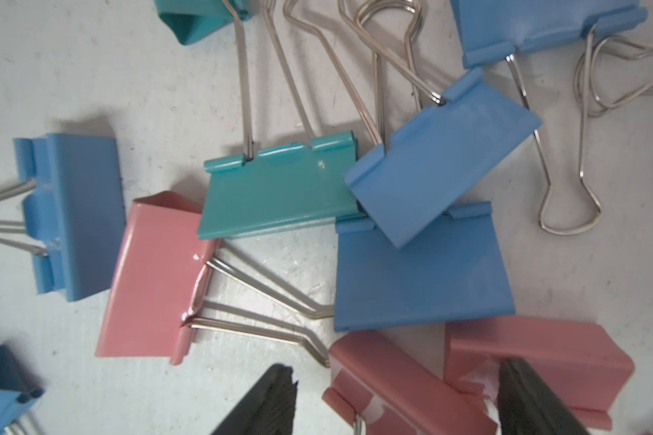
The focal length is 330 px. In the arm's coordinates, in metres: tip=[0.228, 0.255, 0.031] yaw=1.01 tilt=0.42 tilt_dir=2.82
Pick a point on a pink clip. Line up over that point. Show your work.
Pink clip: at (410, 413)
Spot straight below the gripper: (389, 373)
Gap right in the picture ~ 0.006 m
Gap up in the picture ~ -0.007 m
Picture right, in the arm's axes = (cos(yaw), sin(yaw)) = (cos(1.01), sin(1.01)) = (0.532, 0.847)
Picture up, in the arm's axes = (-sin(yaw), cos(yaw)) = (-0.847, 0.532)
Move = gap right * picture right + gap up * picture up = 0.006 * (0.532, 0.847) + (-0.007) * (-0.847, 0.532) = (0.009, 0.001) m
Target = tip + move = (0.228, 0.255) + (0.009, 0.001) = (0.237, 0.256) m
Distance to move = sqrt(0.009**2 + 0.001**2) = 0.009 m
Lined up already (within 0.02 m)? 0.009 < 0.02, so yes
